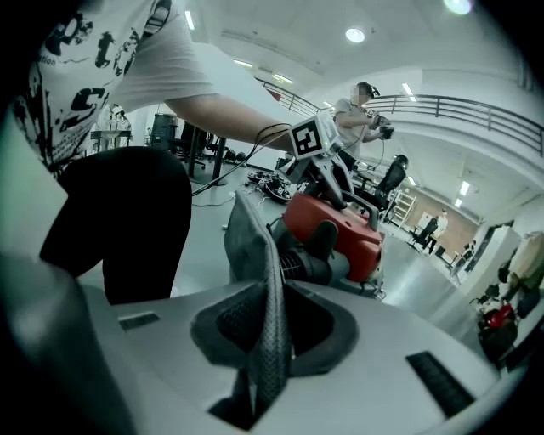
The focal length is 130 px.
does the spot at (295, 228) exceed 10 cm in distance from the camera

yep

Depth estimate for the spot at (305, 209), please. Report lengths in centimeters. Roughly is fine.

roughly 21 cm

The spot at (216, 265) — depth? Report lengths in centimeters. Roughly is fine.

roughly 55 cm

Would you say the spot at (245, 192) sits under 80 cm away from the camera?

nope

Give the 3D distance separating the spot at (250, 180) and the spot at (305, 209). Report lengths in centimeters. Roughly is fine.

roughly 217 cm

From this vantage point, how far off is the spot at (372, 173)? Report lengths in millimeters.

roughly 3016 mm

